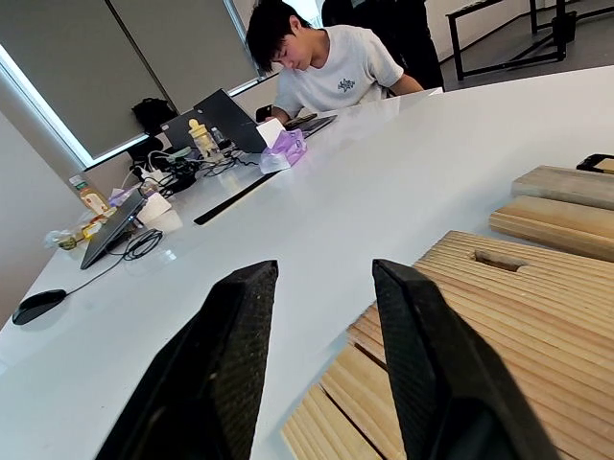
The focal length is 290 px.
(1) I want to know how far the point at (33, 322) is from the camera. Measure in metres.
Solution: 0.572m.
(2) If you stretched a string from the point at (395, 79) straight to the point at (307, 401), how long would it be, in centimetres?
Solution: 111.5cm.
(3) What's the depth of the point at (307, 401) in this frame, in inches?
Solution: 7.5in.
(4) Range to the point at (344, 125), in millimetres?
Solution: 853mm.
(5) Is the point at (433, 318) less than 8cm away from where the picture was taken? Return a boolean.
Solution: True
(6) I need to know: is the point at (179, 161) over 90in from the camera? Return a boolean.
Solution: False
